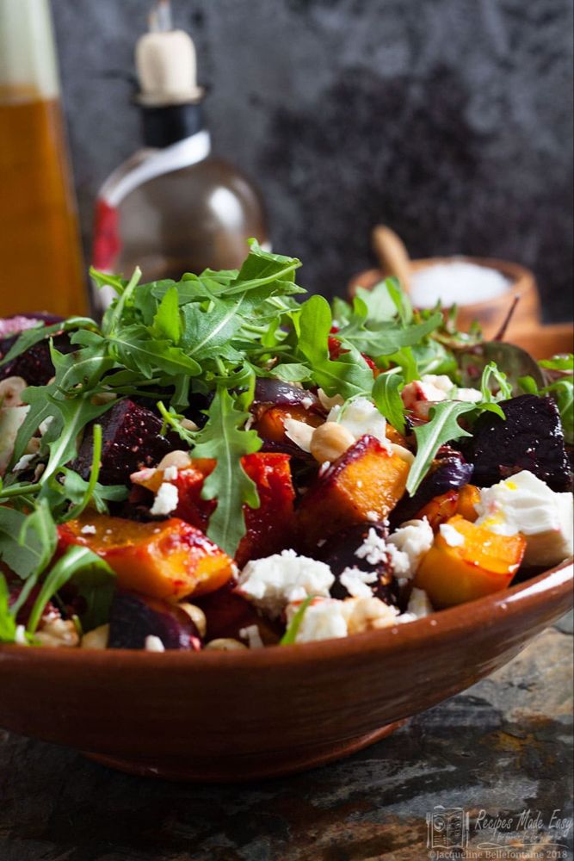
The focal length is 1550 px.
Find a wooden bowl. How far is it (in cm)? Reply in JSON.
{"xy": [486, 308], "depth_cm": 68.4}
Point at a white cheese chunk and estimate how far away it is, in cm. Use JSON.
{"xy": [283, 580], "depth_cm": 39.3}
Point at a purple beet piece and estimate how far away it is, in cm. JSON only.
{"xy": [126, 443], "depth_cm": 42.2}
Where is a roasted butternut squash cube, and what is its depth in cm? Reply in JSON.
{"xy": [153, 554], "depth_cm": 38.9}
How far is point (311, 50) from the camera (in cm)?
79.6
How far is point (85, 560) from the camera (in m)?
0.386
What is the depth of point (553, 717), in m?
0.463
